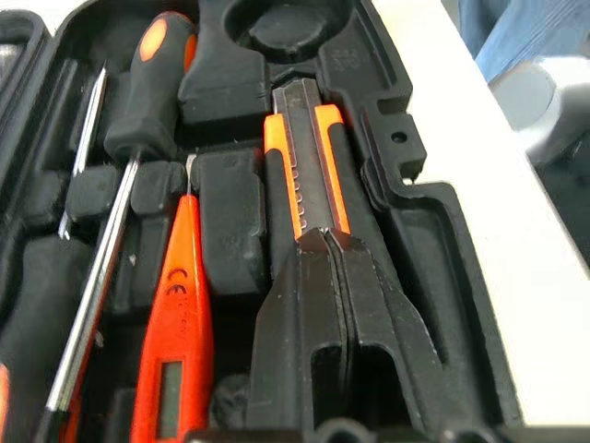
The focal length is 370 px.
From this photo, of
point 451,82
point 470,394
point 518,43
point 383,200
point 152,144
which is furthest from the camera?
point 518,43

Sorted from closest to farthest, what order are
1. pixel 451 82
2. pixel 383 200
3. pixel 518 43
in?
pixel 383 200 → pixel 451 82 → pixel 518 43

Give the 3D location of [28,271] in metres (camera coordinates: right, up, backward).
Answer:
(-0.077, -0.014, -0.103)

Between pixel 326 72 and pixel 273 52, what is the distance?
0.033 metres

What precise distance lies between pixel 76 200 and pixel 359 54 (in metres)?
0.113

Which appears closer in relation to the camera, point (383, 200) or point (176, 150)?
point (383, 200)

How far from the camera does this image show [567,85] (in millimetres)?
259

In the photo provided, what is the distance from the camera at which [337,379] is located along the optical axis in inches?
2.39

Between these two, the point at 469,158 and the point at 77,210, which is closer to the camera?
the point at 77,210

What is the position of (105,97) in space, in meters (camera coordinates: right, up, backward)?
(-0.082, 0.055, -0.155)

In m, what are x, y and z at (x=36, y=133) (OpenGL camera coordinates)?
(-0.099, 0.035, -0.136)

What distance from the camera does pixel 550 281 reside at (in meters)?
0.111

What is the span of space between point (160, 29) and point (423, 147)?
0.128 m

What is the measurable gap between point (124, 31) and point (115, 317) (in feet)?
0.483

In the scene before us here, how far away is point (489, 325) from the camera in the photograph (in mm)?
78

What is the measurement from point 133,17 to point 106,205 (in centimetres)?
12.0

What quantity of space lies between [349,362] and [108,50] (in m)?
0.183

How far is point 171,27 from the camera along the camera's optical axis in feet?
0.526

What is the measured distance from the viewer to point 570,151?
29.1 centimetres

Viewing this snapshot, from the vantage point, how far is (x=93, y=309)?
0.096 m

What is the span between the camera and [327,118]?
126 millimetres

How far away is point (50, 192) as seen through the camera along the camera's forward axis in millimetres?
121

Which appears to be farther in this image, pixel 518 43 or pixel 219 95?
pixel 518 43
